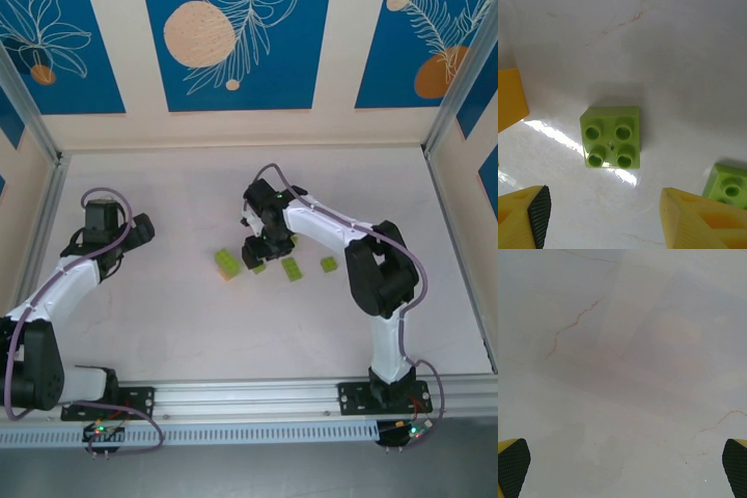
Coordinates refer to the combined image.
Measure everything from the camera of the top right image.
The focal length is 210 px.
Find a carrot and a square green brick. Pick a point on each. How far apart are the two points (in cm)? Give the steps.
Carrot: pixel (501, 100), depth ≈ 11.6 cm
Square green brick: pixel (611, 137), depth ≈ 11.2 cm
Difference in the image plane ≈ 6.4 cm
Depth difference = 11.6 - 11.2 = 0.4 cm
Straight-line distance = √(difference in the image plane² + depth difference²) = √(6.4² + 0.4²) = 6.4 cm
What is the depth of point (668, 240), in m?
0.084
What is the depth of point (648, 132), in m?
0.129
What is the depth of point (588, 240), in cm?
16.9
